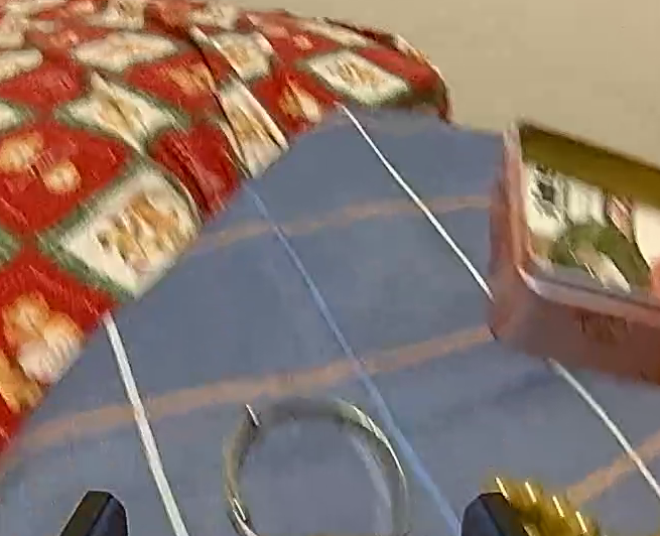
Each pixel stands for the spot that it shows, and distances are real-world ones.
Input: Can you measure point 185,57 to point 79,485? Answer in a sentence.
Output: The Euclidean distance from point 185,57 to point 79,485 measures 376 millimeters.
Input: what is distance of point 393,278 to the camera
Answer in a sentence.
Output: From the lens, point 393,278 is about 291 millimeters away.
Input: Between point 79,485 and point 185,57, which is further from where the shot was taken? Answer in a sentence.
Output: Of the pair point 185,57 and point 79,485, the one farther out is point 185,57.
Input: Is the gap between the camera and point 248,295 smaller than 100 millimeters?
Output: no
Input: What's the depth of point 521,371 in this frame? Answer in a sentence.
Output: The camera's distance to point 521,371 comes out to 261 millimeters.
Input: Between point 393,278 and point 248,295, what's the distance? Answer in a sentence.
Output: The straight-line distance between point 393,278 and point 248,295 is 71 millimeters.
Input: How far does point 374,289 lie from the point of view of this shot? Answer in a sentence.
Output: In camera coordinates, point 374,289 has a depth of 283 millimeters.
